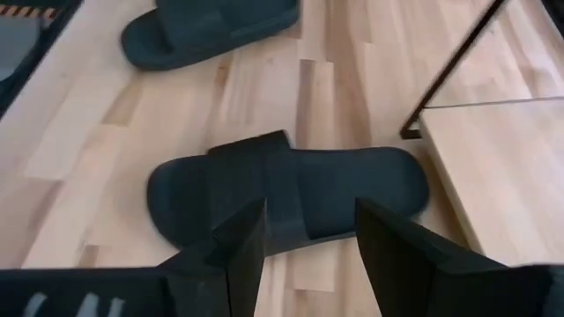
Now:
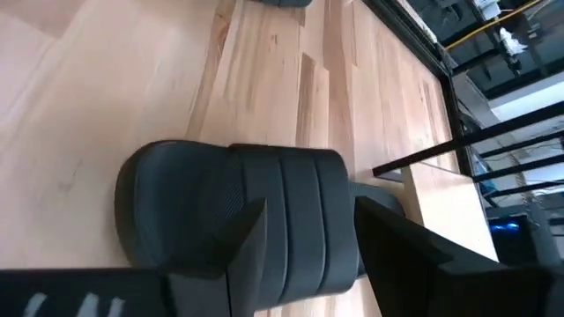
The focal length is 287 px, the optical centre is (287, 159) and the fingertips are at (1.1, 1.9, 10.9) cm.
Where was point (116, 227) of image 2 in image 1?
[155, 225]
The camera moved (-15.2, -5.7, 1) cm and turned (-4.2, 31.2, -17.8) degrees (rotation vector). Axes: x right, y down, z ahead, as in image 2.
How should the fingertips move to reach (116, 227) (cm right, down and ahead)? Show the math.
Match in image 1: (155, 225)
Lens distortion: small
Corrected for the turn = (155, 225) rotated by (4.2, -31.2, 17.8) degrees = (-155, 133)
Shift in x = -155 - 116 = -271 px
Pixels from centre = -155 - 287 = -442 px
Depth = (focal length * move right - pixels from centre * move ahead) / shift = (287 * (-15.2) - (-442) * 1) / (-271) = (-4362.4 - (-442)) / (-271) = -3920.4 / (-271) = 14.5 cm
Right of the camera = (x - centre x) * depth / focal length = (116 - 287) * 14.5 / 287 = -8.6 cm
Down from the camera = (y - centre y) * depth / focal length = (227 - 159) * 14.5 / 287 = 3.4 cm
From the fingertips = (right, down, depth) - fingertips = (-8.6, 3.4, 14.5) - (1.1, 1.9, 10.9) = (-9.7, 1.5, 3.6) cm
Between the fingers? no
